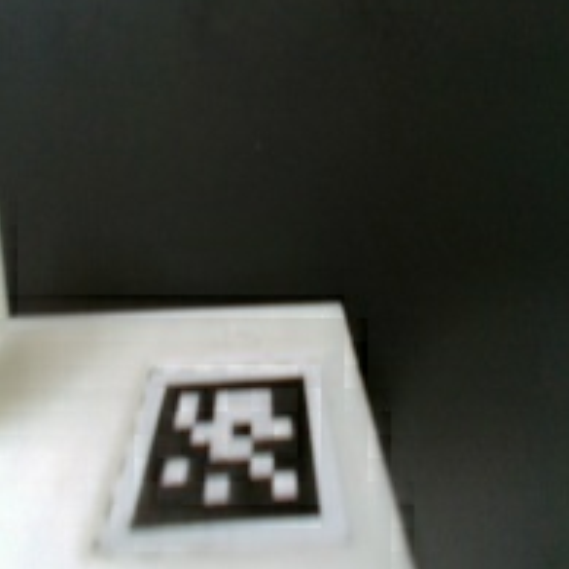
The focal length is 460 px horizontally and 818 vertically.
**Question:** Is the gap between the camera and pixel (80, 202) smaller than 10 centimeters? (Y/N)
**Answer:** Y

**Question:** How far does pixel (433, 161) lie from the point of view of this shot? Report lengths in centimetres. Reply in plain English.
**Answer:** Judging by eye, pixel (433, 161) is 8.6 centimeters from the camera.

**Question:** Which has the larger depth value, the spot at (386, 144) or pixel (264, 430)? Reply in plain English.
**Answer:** Of the spot at (386, 144) and pixel (264, 430), the camera is farther from the spot at (386, 144).

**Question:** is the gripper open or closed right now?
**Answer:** Can't tell, no gripper fingers or jaws are clearly visible in this view.

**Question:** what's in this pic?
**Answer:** A slightly blurry close view of a white surface with a square black-and-white fiducial marker on it, against a plain dark background.

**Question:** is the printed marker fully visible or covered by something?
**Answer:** fully visible

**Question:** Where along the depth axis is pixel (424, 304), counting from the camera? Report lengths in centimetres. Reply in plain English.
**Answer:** Measured from the camera, pixel (424, 304) is 9.0 centimeters away.

